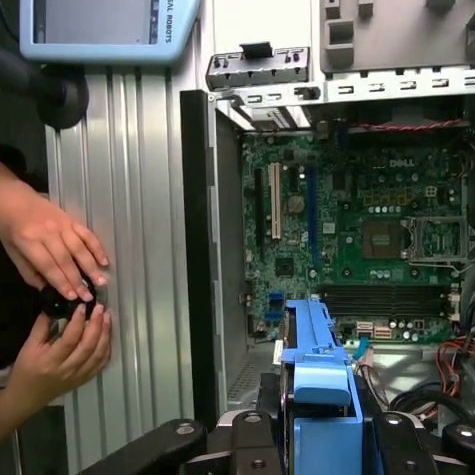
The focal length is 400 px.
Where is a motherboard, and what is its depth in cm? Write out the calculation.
Pixel: (358, 224)
Edge pixels: (244, 238), (469, 238)
Apparent size = 469 - 244 = 225 px
Real size ≈ 24.6 cm
Distance = focal length · real size / apparent size = 400 · 24.6 / 225 = 43.7 cm
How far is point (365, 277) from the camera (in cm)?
44.8
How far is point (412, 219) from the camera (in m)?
0.428
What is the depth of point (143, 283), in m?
0.513
